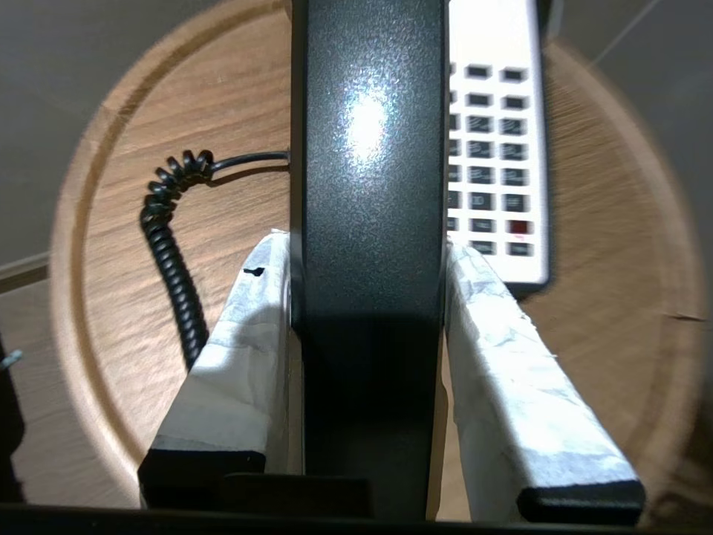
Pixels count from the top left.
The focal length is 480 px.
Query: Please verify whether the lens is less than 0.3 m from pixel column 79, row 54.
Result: no
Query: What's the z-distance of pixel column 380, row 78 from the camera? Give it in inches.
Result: 4.6 in
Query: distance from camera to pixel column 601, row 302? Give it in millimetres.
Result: 314 mm
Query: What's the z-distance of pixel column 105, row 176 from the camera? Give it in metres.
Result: 0.271 m
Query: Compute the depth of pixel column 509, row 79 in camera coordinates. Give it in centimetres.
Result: 28.5 cm
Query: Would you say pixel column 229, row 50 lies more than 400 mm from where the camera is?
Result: no
